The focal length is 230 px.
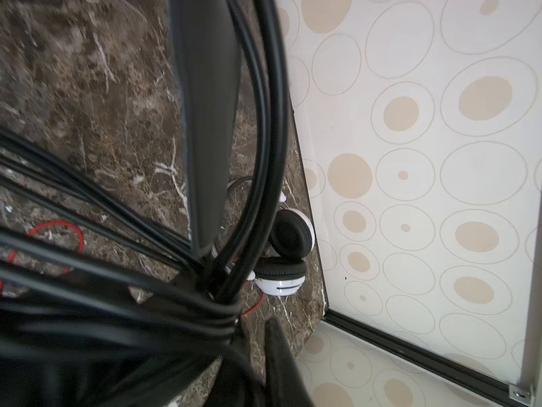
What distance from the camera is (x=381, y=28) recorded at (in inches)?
15.88

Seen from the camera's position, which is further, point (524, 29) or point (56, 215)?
point (524, 29)

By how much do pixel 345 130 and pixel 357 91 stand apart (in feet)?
0.250

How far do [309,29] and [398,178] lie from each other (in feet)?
1.117

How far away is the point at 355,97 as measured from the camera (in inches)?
18.66

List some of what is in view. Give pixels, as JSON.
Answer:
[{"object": "headband", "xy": [205, 105]}]

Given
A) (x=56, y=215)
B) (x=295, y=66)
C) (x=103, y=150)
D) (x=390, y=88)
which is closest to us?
(x=56, y=215)

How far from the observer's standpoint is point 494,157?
381 millimetres

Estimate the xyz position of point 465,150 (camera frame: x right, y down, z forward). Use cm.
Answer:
(32.4, -8.4, 39.8)

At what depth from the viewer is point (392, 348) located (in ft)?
2.020

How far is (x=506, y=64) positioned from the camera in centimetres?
33.5

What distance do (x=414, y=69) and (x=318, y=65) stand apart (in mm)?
180

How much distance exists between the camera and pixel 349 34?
1.432 feet

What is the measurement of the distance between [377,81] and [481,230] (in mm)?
312

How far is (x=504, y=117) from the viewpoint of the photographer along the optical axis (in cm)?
35.7

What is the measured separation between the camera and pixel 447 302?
0.514 metres

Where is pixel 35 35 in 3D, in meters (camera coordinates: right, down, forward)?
(-0.233, -0.156, 0.211)

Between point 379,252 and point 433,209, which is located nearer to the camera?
point 433,209
